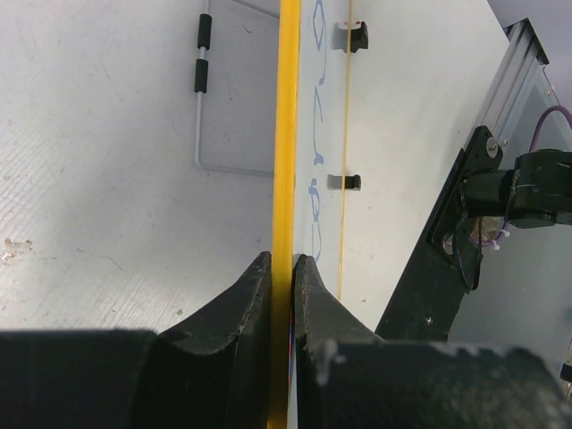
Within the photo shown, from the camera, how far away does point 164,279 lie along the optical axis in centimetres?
32.0

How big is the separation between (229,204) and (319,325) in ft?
0.909

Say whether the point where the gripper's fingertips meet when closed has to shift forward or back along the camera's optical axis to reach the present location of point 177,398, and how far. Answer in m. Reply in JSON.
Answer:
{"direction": "back", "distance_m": 0.108}

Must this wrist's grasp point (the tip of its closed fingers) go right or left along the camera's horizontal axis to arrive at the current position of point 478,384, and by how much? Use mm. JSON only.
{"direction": "right", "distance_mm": 16}

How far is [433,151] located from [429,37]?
143 mm

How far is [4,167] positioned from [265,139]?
202mm

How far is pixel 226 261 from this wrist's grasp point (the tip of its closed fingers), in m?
0.209

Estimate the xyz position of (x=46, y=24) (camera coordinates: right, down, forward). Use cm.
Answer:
(-16.5, -13.1, 27.0)

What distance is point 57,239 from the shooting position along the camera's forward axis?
279 millimetres

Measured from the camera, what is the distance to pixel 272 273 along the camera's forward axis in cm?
12.0

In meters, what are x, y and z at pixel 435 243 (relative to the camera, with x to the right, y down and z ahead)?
(0.196, 0.038, 0.498)

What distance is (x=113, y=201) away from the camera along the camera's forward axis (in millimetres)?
297

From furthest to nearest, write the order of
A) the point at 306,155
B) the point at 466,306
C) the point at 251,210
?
1. the point at 466,306
2. the point at 251,210
3. the point at 306,155

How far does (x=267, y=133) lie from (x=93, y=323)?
0.216 m

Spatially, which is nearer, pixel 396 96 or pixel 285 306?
pixel 285 306

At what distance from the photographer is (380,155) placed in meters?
0.445

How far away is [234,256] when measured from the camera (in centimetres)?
35.3

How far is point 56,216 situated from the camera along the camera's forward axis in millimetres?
278

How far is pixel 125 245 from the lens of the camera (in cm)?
30.4

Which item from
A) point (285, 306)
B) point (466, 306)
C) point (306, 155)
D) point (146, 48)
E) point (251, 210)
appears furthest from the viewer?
point (466, 306)

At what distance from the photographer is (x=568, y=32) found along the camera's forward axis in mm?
587

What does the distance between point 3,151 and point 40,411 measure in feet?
0.954

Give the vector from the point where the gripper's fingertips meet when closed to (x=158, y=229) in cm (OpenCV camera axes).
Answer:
(-10.3, -0.7, 16.7)

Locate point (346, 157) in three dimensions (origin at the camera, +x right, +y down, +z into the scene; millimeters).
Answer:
(65, -61, 417)

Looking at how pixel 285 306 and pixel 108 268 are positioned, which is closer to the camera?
pixel 285 306

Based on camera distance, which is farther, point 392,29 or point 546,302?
point 546,302

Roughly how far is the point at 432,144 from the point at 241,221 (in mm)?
285
